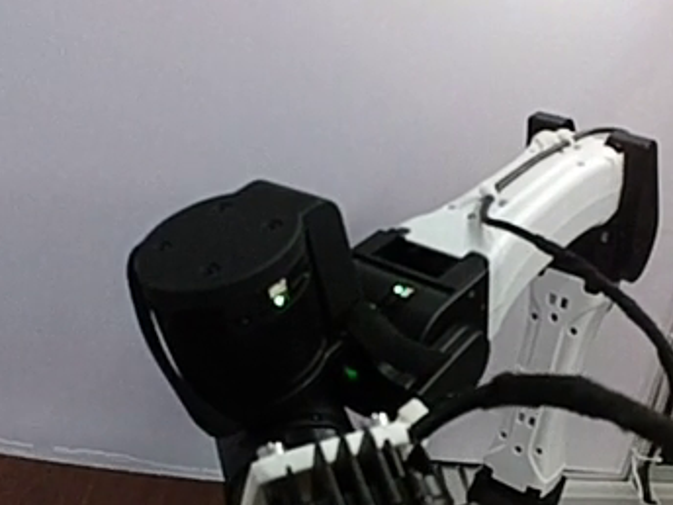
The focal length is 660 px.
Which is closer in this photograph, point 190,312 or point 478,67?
point 190,312

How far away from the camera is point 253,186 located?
0.24 m

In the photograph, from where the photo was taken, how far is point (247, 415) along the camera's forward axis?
0.22m

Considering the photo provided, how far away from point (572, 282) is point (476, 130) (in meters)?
0.26

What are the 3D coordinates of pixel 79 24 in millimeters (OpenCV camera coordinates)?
(-281, -249, 656)

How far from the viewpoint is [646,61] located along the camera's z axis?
656mm

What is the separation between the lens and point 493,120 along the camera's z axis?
0.68 meters

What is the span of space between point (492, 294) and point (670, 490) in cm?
66.0

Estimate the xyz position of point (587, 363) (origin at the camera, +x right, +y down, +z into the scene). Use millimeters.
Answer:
(306, 132, 753)

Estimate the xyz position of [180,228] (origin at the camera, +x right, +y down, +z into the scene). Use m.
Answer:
(-0.053, -0.009, 0.222)

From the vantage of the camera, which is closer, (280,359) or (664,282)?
(280,359)

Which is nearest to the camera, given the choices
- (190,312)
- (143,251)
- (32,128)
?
(190,312)

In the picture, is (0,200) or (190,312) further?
(0,200)

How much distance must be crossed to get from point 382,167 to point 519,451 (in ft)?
1.08

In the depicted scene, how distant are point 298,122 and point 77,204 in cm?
26.2

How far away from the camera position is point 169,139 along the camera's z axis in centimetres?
68.8

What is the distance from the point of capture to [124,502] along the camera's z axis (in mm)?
666

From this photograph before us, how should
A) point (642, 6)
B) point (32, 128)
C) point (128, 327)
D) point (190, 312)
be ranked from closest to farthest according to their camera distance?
point (190, 312)
point (642, 6)
point (32, 128)
point (128, 327)

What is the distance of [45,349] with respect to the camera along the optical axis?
29.44 inches

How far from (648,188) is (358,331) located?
281 mm

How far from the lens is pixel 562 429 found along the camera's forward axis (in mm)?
509

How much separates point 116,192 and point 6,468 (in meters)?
0.34

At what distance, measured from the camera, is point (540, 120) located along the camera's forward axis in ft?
1.48
